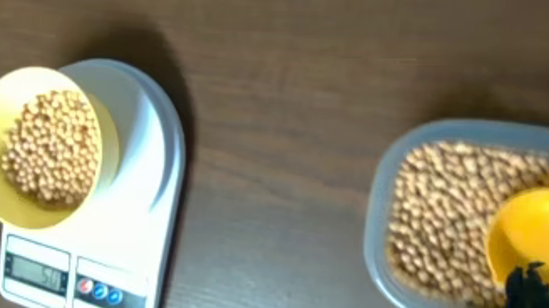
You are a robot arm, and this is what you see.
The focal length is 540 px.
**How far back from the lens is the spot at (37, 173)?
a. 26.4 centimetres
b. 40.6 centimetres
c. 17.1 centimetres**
b

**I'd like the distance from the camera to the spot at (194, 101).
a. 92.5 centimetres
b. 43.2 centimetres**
b

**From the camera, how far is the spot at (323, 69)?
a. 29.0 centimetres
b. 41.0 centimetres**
b

